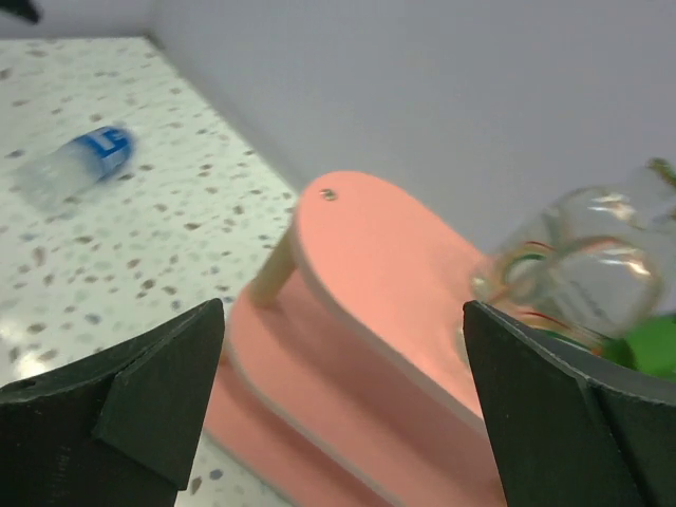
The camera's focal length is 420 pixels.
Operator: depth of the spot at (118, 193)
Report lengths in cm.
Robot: 66.9 cm, roughly.
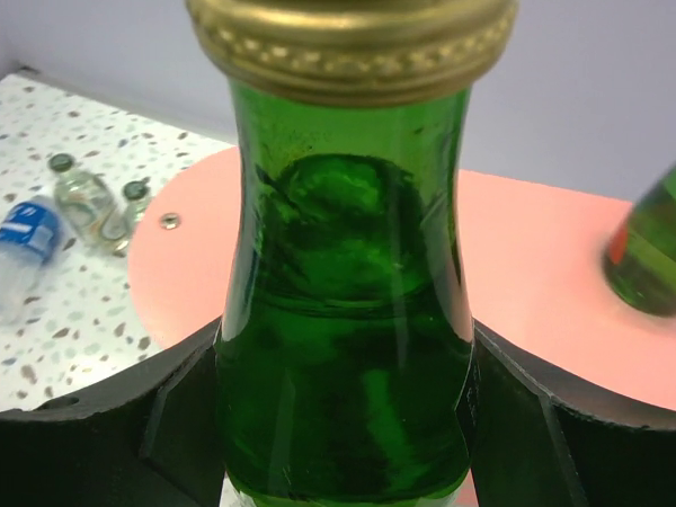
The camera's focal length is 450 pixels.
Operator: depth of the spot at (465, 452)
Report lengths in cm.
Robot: 10.6 cm, roughly.
